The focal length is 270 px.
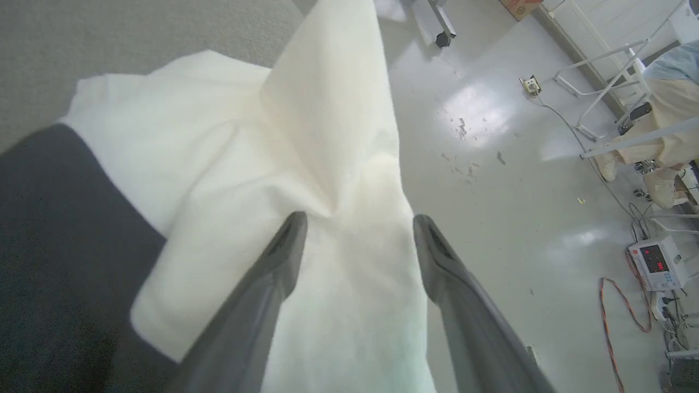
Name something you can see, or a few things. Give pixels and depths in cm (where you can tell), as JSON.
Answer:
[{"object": "white cloth", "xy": [306, 141], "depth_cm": 12.2}, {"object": "pale floor", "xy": [491, 164]}]

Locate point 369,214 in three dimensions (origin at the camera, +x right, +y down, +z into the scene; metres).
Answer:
(0.009, 0.009, 0.124)

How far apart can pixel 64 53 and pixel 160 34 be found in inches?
2.19

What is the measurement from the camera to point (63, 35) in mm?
139

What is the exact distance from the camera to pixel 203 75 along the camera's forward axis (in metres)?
0.14

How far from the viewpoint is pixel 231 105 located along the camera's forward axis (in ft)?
0.43

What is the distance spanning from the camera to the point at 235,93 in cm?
13.5

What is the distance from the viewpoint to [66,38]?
139 millimetres

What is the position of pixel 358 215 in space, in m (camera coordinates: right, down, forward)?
(0.004, 0.009, 0.123)

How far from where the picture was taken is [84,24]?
0.15 m

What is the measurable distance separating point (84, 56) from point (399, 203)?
7.40 inches

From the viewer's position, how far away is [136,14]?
16.9 cm

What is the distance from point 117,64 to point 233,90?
78 millimetres

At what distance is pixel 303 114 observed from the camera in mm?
121
